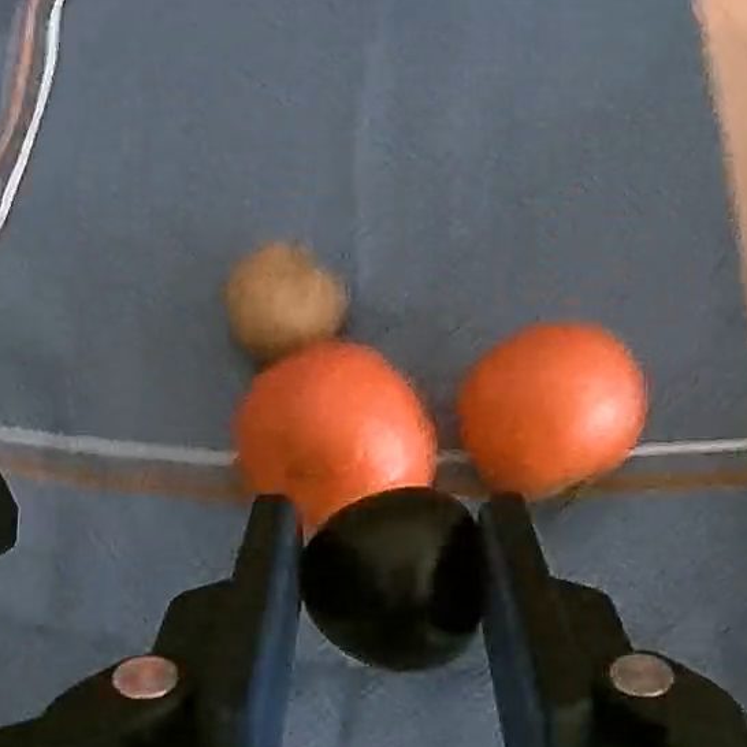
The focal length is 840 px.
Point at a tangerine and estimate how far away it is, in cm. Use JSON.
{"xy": [554, 404], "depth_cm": 15.1}
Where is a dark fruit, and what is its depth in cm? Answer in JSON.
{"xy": [394, 564], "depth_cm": 10.6}
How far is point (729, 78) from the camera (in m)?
0.202
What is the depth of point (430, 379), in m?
0.185
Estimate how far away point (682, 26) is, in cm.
21.1
